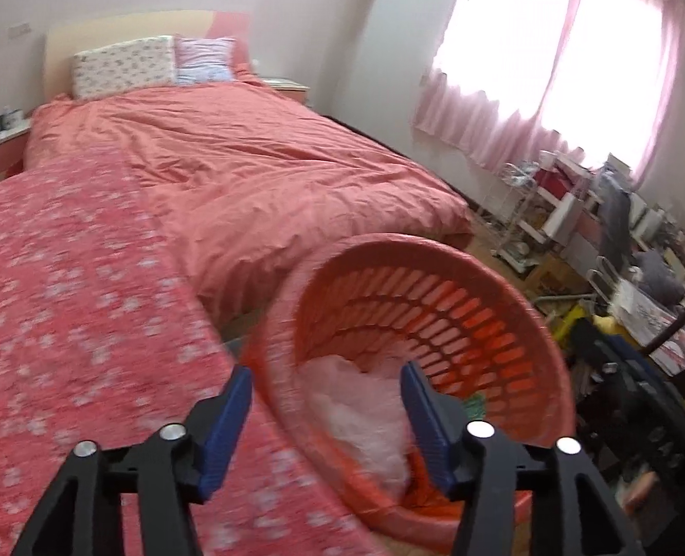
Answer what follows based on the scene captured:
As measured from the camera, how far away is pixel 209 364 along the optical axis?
15.8 centimetres

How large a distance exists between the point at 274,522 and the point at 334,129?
148.2cm

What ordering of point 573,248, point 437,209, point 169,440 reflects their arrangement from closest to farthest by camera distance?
point 169,440
point 437,209
point 573,248

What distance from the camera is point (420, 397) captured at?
93 mm

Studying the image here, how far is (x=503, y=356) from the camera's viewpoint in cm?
31.2

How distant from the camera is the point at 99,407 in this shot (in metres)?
0.117

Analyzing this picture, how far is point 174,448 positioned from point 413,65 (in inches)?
112.33

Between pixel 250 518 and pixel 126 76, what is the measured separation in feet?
7.008

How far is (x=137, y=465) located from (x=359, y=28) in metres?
3.319

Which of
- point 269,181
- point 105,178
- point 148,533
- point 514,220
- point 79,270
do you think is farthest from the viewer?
point 514,220

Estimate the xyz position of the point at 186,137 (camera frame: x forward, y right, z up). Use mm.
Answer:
(984, -563, 524)

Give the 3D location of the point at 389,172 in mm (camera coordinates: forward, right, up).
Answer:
(1049, 164, 363)

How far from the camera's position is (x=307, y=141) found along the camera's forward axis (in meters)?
1.155

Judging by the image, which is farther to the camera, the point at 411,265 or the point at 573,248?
the point at 573,248

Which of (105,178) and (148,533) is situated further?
(105,178)

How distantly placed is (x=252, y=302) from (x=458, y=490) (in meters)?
0.598

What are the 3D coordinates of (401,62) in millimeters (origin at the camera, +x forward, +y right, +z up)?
(2224, 527, 1843)

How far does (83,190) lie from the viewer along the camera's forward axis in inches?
9.27

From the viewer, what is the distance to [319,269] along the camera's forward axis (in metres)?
0.255

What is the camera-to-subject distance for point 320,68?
8.330ft

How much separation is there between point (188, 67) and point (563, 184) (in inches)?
93.35

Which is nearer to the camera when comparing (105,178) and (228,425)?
(228,425)

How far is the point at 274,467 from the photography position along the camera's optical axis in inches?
5.02
